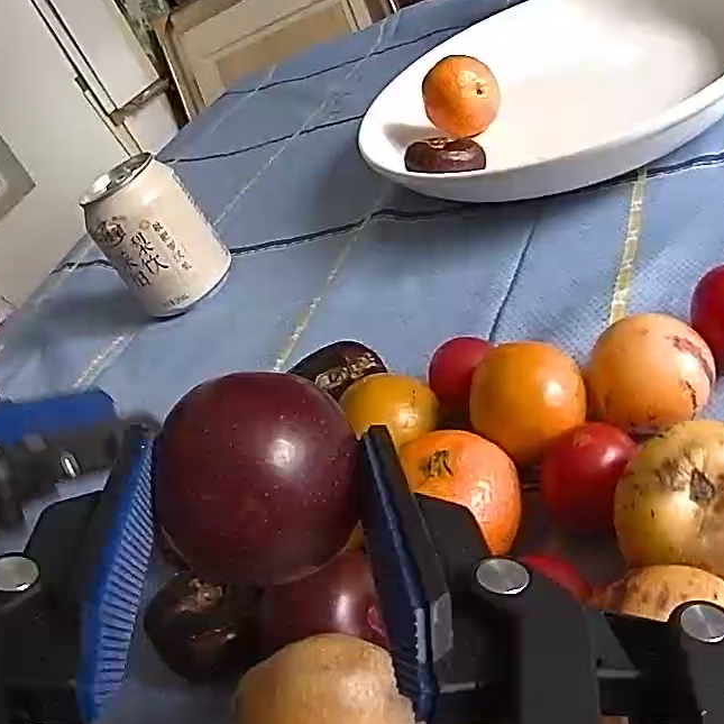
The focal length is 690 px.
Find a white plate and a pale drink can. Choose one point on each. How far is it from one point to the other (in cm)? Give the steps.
White plate: at (614, 70), depth ~ 36.8 cm
Pale drink can: at (140, 211), depth ~ 39.3 cm
Difference across the image ~ 29.7 cm
Depth difference = 39.3 - 36.8 = 2.5 cm
Total distance = sqrt(difference across the image**2 + depth difference**2) = sqrt(29.7**2 + 2.5**2) = 29.8 cm
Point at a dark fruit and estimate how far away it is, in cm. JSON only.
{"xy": [253, 485], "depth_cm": 10.4}
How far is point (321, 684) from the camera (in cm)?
13.1
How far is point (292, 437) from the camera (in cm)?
10.7
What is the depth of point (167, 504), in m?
0.107
